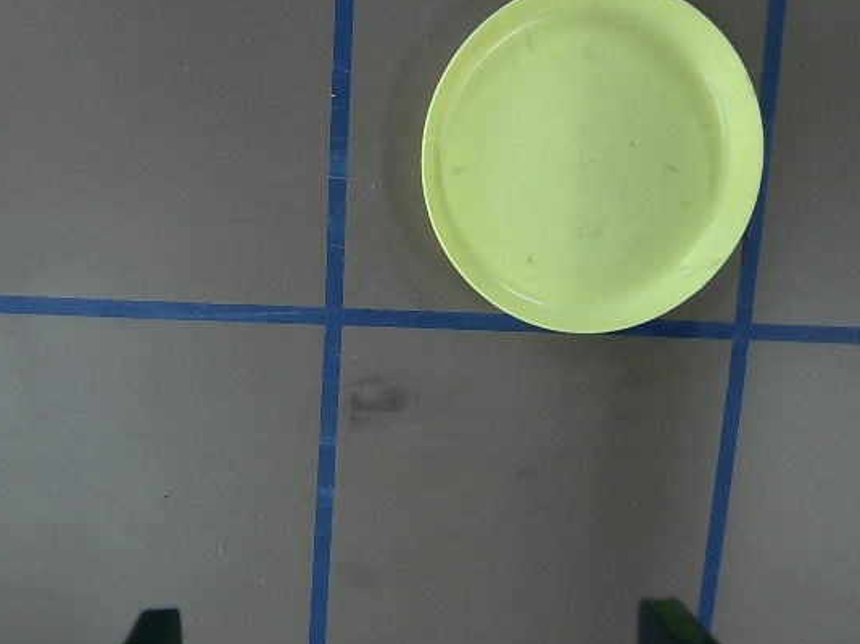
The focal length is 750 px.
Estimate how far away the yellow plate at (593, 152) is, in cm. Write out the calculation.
Physical size: about 18.6 cm
Opposite edges: (421, 155), (762, 155)
Size in pixels = 762 - 421 = 341 px
Depth = focal length * physical size / size in pixels = 750 * 18.6 / 341 = 40.9 cm
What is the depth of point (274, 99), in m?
0.403
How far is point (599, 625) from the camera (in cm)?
45.7
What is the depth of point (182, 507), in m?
0.435
